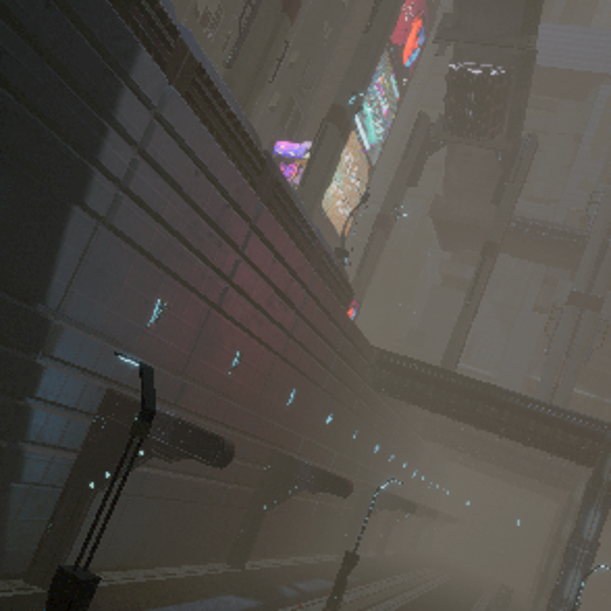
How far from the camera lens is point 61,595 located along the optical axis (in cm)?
911

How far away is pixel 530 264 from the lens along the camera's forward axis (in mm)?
65443

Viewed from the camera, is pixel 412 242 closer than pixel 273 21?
No

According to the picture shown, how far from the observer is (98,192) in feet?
46.3

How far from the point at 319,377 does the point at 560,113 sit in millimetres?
52346

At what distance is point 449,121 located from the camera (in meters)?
44.8

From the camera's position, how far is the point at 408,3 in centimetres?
5409

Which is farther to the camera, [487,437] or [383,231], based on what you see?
[487,437]

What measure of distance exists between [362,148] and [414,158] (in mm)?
7609

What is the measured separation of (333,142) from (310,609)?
22308mm

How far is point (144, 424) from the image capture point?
9.84 meters

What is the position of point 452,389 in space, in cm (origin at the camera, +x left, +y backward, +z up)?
(-782, -3611, -460)

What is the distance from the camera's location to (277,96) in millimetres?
40516

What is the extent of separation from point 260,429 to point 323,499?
40.3 feet

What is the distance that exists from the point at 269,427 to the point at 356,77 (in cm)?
1924

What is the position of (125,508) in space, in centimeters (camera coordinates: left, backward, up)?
(524, -1885, -591)

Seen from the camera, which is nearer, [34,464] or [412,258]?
[34,464]

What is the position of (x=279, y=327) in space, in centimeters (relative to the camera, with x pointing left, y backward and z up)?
(101, -2472, -85)

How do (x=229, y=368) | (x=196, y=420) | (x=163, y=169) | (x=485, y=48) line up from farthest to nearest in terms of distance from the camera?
(x=485, y=48) → (x=229, y=368) → (x=196, y=420) → (x=163, y=169)

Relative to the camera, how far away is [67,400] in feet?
49.2

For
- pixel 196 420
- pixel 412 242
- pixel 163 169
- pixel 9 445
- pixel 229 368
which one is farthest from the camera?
pixel 412 242

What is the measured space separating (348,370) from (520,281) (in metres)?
37.0

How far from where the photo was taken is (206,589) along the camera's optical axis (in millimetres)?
21256
